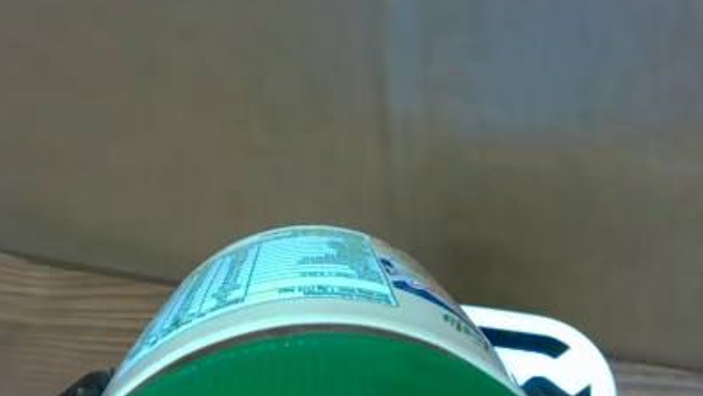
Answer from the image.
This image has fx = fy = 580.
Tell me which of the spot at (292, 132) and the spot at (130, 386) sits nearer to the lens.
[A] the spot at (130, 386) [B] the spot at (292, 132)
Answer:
A
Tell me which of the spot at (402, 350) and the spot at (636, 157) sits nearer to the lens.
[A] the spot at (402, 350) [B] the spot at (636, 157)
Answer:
A
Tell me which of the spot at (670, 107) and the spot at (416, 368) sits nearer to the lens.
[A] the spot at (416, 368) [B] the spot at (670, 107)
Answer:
A
